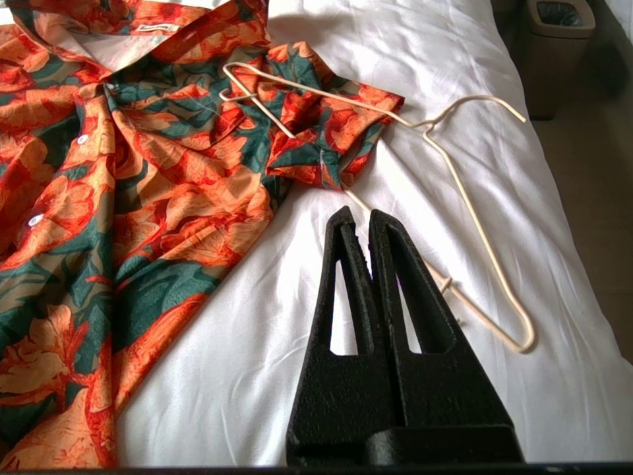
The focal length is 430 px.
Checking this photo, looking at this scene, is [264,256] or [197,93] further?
[197,93]

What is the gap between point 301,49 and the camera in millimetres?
444

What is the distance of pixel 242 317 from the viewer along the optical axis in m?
0.305

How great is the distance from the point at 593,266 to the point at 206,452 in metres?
1.117

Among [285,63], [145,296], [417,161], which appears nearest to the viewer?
[145,296]

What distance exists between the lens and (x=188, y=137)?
43.0 centimetres

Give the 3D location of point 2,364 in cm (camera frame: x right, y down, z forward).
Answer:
(-19.6, 7.9, 27.3)

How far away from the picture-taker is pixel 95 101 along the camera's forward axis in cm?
42.9

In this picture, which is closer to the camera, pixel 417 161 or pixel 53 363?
pixel 53 363

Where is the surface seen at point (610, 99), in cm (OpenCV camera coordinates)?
(102.7, -48.2, 142.9)

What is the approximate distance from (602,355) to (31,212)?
45.8cm

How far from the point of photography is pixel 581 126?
1.394m

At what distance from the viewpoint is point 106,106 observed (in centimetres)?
42.9

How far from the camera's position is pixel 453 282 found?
12.37 inches

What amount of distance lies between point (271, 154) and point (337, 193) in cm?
7.6

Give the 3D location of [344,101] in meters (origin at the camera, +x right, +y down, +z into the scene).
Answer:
(0.029, -0.141, 0.439)

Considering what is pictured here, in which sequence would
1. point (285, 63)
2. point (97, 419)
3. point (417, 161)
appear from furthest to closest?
1. point (285, 63)
2. point (417, 161)
3. point (97, 419)

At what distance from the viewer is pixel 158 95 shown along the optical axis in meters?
0.471

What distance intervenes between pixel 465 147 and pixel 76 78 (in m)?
0.448

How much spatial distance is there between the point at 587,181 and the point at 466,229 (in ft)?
3.753

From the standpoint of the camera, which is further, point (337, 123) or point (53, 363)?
point (337, 123)

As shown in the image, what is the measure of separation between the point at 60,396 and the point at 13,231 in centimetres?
16.4

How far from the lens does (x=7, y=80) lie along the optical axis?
0.500 metres
